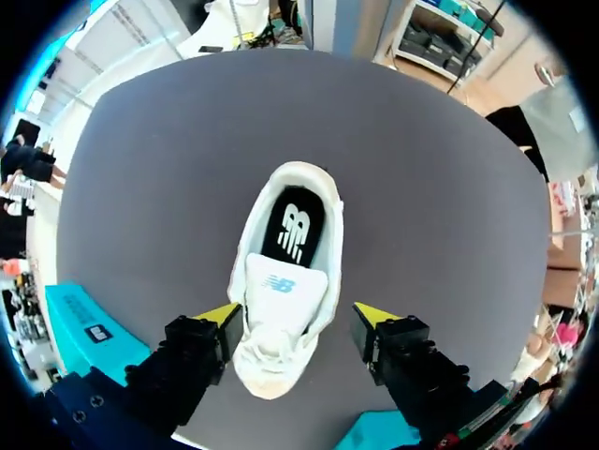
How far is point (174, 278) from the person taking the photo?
258 millimetres

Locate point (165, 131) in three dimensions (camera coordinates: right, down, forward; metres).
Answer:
(-0.251, -0.185, 0.279)

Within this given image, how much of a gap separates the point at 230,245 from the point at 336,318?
173 millimetres

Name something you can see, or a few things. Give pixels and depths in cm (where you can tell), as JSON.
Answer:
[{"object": "white tongue", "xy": [282, 286]}, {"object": "dark insole", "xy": [295, 226], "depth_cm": 21.0}]

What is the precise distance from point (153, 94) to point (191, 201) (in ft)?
1.108

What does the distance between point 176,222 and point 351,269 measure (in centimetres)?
26.5

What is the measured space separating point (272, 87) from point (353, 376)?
484mm

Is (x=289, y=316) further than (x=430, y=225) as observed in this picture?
No

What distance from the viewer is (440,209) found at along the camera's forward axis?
0.808 ft

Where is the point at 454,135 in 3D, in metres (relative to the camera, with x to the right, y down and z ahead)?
(0.294, -0.177, 0.253)

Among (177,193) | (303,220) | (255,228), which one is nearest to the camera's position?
(255,228)

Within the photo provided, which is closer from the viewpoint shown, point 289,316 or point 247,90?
point 289,316

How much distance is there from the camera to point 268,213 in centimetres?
18.3

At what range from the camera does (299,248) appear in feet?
0.687

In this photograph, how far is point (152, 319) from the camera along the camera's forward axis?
0.836 feet

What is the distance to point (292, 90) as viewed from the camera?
0.889 ft

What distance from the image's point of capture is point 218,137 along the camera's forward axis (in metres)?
0.271

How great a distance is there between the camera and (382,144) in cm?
25.8
